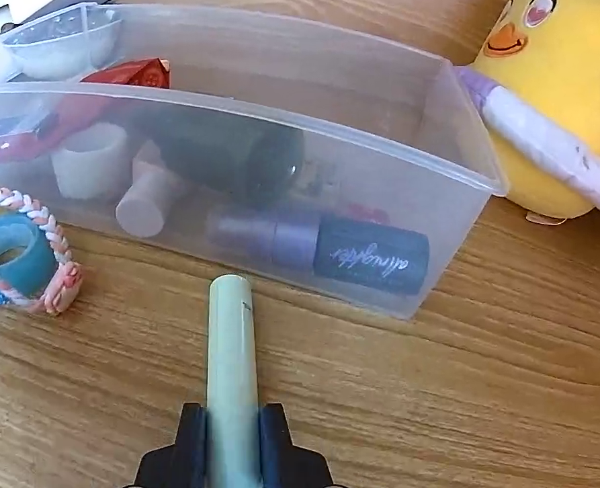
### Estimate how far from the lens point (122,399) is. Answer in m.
Approximately 0.120 metres

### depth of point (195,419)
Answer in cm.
Approximately 10.0 centimetres

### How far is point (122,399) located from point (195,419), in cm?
Approximately 3.7 centimetres

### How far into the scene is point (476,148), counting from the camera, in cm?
Approximately 14.4 centimetres

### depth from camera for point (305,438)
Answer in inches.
Approximately 4.8 inches

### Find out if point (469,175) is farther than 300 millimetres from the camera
No

